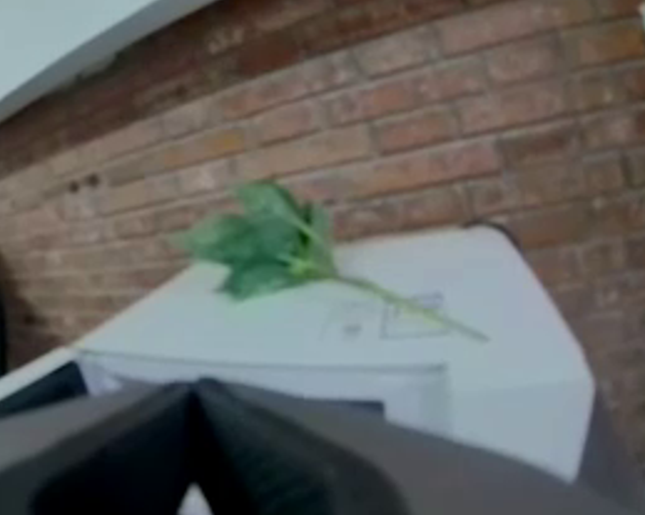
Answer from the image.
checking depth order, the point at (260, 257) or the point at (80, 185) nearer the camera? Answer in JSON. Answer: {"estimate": "point at (260, 257)"}
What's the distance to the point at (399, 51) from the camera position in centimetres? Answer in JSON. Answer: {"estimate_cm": 51.0}
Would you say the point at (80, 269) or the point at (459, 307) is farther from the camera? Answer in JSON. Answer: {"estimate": "point at (80, 269)"}
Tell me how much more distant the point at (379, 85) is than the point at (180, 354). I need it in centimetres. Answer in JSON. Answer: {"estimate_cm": 22.9}
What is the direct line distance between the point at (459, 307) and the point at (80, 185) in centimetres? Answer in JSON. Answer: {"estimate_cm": 77.2}
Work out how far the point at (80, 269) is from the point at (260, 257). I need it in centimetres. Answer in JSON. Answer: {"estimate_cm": 65.5}
